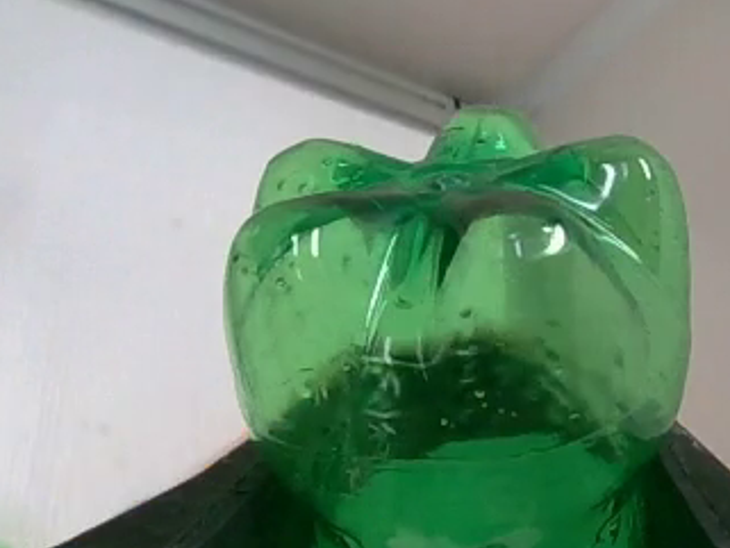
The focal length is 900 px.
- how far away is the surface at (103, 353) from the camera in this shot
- roughly 0.566 m
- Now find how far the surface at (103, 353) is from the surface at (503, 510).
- roughly 0.491 m
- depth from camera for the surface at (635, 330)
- roughly 0.103 m
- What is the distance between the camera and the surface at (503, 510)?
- roughly 0.106 m
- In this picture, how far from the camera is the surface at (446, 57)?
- roughly 0.842 m
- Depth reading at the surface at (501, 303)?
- roughly 0.098 m
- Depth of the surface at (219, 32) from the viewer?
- roughly 0.749 m
